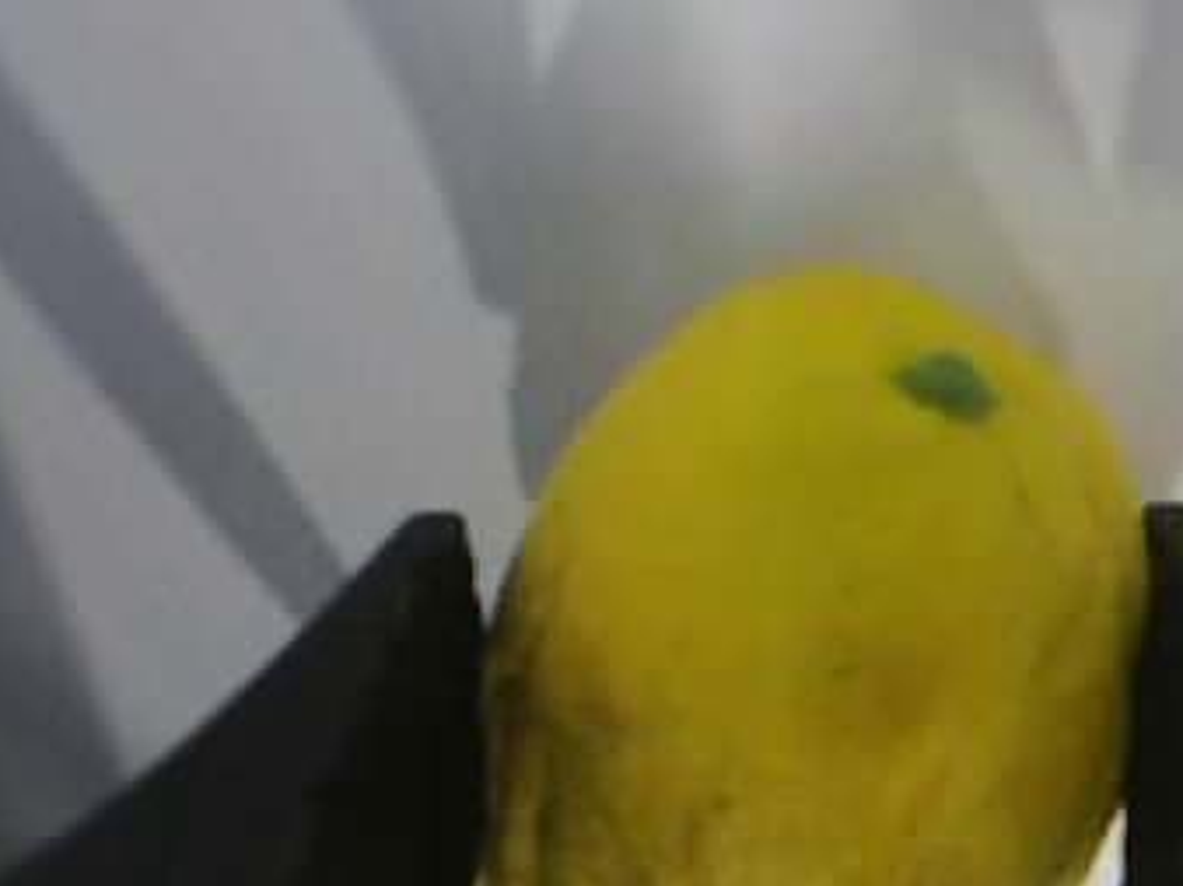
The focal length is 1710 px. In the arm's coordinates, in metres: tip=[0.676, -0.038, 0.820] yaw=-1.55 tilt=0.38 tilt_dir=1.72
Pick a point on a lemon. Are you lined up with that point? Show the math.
Lemon: pixel (806, 688)
Going straight down, the gripper lands at: (795, 628)
Gap right in the image ≈ 0.005 m
Gap up in the image ≈ 0.006 m, ignoring height (the point only appears below the landing spot because of the viewpoint)
Image right, in the arm's axes = (cos(yaw), sin(yaw)) = (cos(-1.55), sin(-1.55)) = (0.021, -1.000)
Image up, in the arm's axes = (-sin(yaw), cos(yaw)) = (1.000, 0.021)
Move = gap right · image right + gap up · image up = 0.005 · (0.021, -1.000) + 0.006 · (1.000, 0.021) = (0.006, -0.005) m
New position = tip + move = (0.676, -0.038) + (0.006, -0.005) = (0.682, -0.043) m
Length of the move = √(0.006² + (-0.005)²) = 0.008 m
Lined up (within 0.02 m)? 0.008 < 0.02, so yes
